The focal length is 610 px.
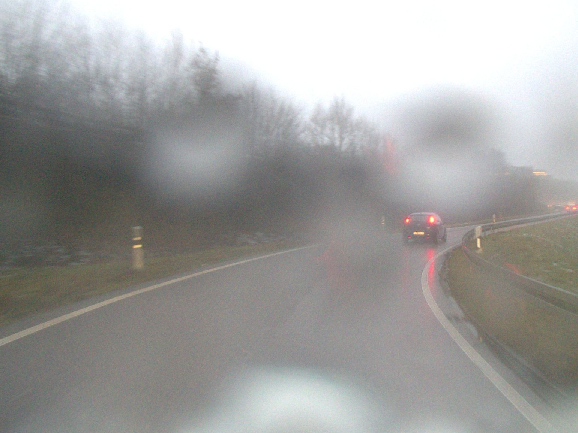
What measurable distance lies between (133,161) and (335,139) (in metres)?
25.9

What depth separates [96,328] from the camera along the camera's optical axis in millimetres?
7081

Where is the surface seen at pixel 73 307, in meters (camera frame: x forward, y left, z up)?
(8.38, 2.95, -1.19)

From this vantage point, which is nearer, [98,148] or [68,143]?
[68,143]

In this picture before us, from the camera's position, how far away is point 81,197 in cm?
2286

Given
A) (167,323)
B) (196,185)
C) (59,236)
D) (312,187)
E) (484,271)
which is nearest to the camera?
(167,323)

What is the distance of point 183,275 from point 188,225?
52.5 feet

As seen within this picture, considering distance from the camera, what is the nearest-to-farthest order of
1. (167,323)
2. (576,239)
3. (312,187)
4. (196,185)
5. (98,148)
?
(167,323) → (98,148) → (196,185) → (576,239) → (312,187)

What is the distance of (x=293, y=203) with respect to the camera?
43.3 meters

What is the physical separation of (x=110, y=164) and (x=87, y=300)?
16.8 metres

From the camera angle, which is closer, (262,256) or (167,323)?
(167,323)

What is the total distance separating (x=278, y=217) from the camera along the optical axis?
3986 centimetres

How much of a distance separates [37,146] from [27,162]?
688 mm

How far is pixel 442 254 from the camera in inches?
497

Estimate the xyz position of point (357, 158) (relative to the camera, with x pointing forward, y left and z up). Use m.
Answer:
(54.11, -6.17, 4.96)

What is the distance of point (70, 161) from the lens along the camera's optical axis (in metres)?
20.8

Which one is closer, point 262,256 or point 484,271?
point 484,271

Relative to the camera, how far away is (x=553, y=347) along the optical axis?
6411 millimetres

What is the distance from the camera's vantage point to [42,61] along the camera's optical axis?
798 inches

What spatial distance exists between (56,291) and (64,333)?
3.19m

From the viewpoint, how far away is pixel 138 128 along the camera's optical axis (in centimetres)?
2889

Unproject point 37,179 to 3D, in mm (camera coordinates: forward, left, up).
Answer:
(20189, 8290, 1163)

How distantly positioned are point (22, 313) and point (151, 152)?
2145 cm
